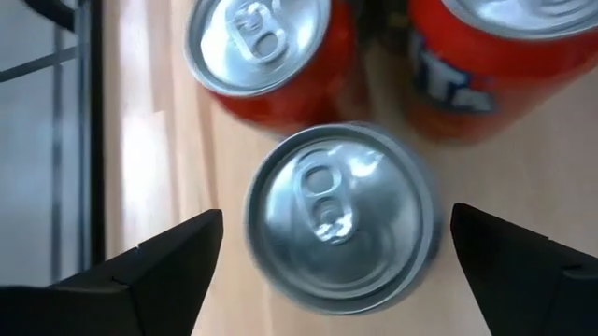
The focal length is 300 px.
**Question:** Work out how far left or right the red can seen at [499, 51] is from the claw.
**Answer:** 46 millimetres to the right

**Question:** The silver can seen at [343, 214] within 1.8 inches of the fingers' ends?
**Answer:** yes

